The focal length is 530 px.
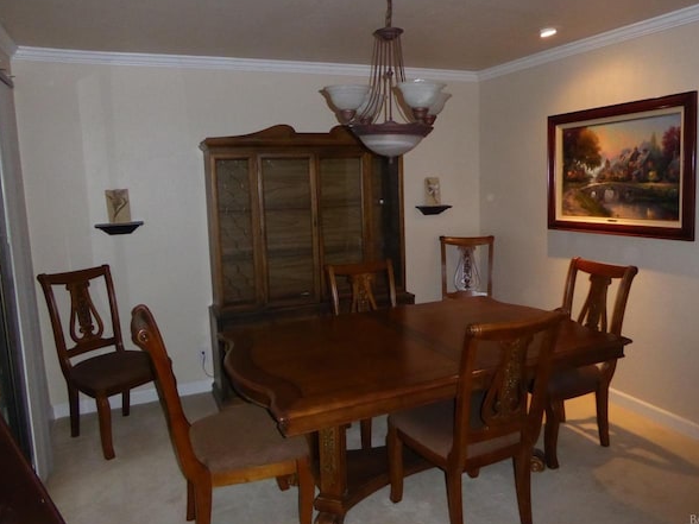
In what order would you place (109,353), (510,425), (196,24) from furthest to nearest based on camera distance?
(109,353) → (196,24) → (510,425)

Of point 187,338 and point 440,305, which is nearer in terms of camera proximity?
point 440,305

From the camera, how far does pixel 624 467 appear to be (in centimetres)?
268

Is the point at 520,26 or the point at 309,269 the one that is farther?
the point at 309,269

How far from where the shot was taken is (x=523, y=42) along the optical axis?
3378 millimetres

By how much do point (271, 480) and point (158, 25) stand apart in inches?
96.2

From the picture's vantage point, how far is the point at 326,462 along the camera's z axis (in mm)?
2233

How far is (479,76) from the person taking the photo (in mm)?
4352

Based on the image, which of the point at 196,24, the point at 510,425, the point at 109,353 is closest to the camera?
the point at 510,425

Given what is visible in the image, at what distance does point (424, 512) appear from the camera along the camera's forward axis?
2.41 m

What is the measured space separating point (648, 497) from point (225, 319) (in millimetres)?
2510

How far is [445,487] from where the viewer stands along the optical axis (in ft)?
8.56

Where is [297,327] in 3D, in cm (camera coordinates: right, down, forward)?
(-26, 33, 270)

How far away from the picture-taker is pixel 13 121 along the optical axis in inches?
120

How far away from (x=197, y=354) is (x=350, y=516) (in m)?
1.89

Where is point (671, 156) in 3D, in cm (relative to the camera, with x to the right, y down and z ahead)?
(179, -59, 293)

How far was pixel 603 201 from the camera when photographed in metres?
3.37

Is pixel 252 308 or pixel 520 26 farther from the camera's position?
pixel 252 308

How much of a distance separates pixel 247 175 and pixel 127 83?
3.16ft

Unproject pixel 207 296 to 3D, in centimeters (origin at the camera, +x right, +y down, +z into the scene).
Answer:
(-101, 25, 382)

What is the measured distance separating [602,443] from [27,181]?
12.1 feet

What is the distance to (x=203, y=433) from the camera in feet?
7.28

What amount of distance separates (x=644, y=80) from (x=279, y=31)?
6.93 feet
